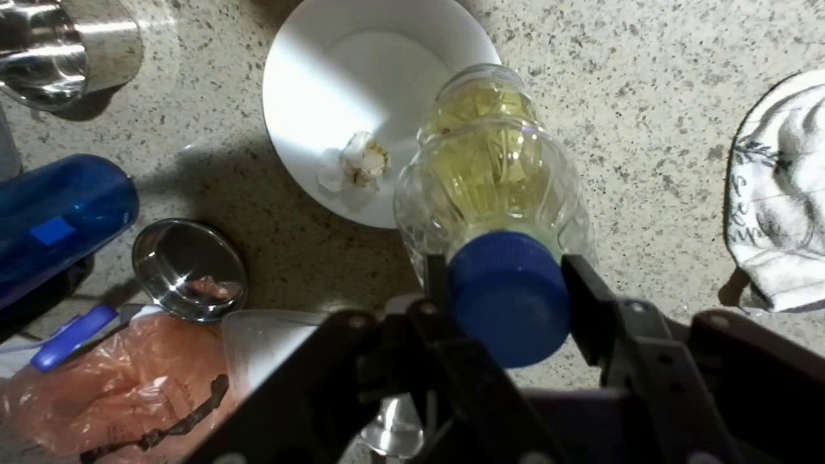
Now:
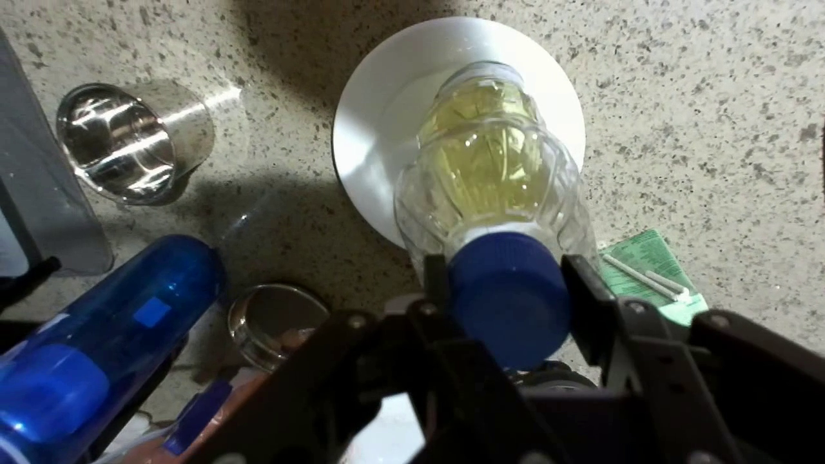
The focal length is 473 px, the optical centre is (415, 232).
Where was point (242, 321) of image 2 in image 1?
[150, 255]
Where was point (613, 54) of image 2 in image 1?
[547, 43]
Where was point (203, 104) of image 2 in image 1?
[135, 22]
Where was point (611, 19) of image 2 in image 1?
[549, 8]
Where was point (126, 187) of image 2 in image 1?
[33, 87]
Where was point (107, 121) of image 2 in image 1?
[28, 16]
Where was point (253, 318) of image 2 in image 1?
[164, 255]
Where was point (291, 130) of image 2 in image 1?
[222, 65]
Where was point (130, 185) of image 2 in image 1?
[39, 86]
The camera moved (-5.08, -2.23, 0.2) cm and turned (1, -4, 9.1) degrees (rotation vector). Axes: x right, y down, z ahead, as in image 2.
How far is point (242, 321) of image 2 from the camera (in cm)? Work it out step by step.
Match in image 1: (150, 255)
Lens distortion: small
With the camera's turn undone = (150, 255) rotated by (-1, 4, -9.1) degrees = (199, 300)
Disparity in x = 199 - 242 = -43 px
Pixels from centre = 199 - 415 = -216 px
Depth = (focal length · move right - pixels from centre · move ahead) / disparity = (473 · (-5.08) - (-216) · 0.2) / (-43) = (-2402.84 - (-43.2)) / (-43) = -2359.64 / (-43) = 54.9 cm
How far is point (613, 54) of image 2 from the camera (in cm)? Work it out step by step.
Match in image 1: (547, 43)
Lens distortion: small
With the camera's turn undone = (547, 43) rotated by (-1, 4, -9.1) degrees = (550, 28)
Disparity in x = 550 - 613 = -63 px
Pixels from centre = 550 - 415 = 135 px
Depth = (focal length · move right - pixels from centre · move ahead) / disparity = (473 · (-5.08) - 135 · 0.2) / (-63) = (-2402.84 - 27) / (-63) = -2429.84 / (-63) = 38.6 cm
